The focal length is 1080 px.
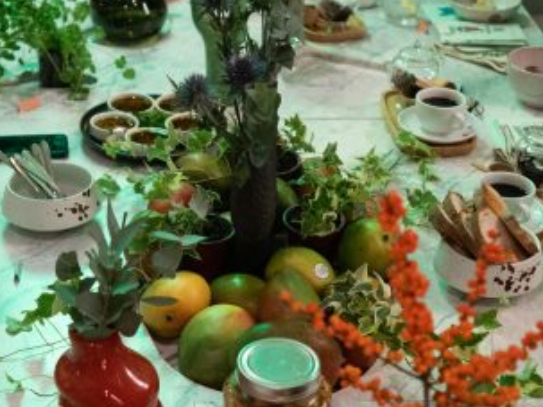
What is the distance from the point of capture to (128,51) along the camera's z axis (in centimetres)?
254

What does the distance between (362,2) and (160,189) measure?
4.12 ft

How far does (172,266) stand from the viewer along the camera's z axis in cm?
133

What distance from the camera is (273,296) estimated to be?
148 centimetres

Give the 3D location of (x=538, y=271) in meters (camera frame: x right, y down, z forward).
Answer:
(0.40, 0.10, 1.64)

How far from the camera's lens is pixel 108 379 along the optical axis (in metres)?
1.27

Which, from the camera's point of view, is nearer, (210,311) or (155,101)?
(210,311)

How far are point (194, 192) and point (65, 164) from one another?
30 cm

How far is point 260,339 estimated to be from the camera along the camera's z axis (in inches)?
51.0

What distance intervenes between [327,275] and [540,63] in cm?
103

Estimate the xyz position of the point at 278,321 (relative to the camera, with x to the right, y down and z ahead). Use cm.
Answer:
(1, 15, 140)

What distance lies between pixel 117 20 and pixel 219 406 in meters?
1.34

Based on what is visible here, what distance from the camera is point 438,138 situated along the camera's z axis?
210 cm

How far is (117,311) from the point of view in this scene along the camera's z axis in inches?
48.5

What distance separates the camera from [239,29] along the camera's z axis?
147 centimetres

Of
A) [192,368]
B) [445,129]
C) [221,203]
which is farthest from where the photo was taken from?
[445,129]

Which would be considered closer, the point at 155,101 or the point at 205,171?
the point at 205,171

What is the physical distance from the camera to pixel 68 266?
1.27m

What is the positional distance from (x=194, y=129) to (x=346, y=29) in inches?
29.5

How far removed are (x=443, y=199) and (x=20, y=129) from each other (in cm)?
89

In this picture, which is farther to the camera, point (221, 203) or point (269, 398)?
point (221, 203)

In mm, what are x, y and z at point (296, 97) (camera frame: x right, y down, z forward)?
(53, -228, 2335)

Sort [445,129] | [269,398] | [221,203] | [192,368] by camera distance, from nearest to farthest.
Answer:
1. [269,398]
2. [192,368]
3. [221,203]
4. [445,129]
